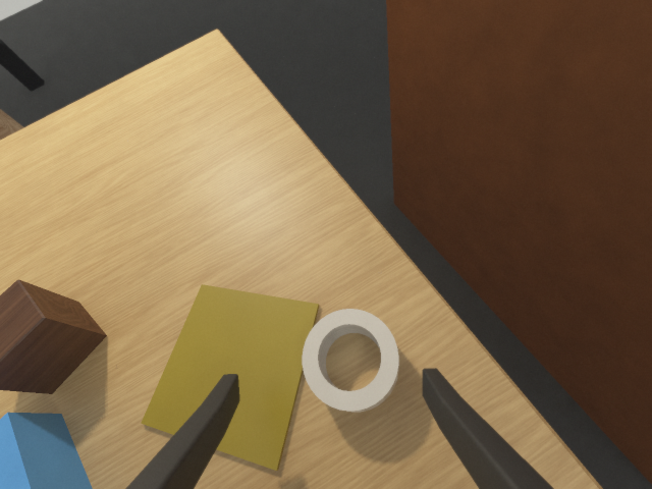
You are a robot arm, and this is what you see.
The gripper's remaining advance to be level with the tile at (248, 350) is 1.5 inches.
The roll of tape at (322, 346) is located 0.9 inches from the end effector's fingertips.
The spot at (506, 68) sits 16.7 inches from the gripper's fingertips.
Measured at the fingertips, my distance to the cube at (42, 338) is 6.7 inches.
